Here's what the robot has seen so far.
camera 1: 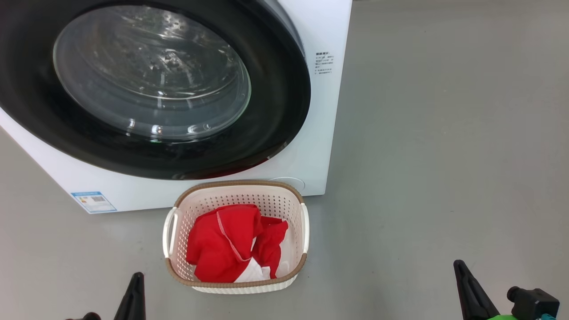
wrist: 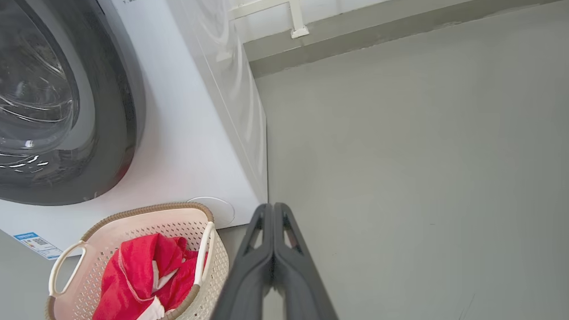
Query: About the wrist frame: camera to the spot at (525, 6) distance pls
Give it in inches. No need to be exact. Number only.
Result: 41
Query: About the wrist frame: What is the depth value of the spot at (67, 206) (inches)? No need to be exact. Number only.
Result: 21
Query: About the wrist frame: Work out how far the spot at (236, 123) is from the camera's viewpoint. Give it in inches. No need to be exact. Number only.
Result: 20
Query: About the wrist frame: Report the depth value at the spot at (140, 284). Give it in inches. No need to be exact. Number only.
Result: 18
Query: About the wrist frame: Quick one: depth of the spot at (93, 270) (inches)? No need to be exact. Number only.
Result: 20
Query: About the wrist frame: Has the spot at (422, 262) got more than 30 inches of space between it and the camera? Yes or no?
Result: no
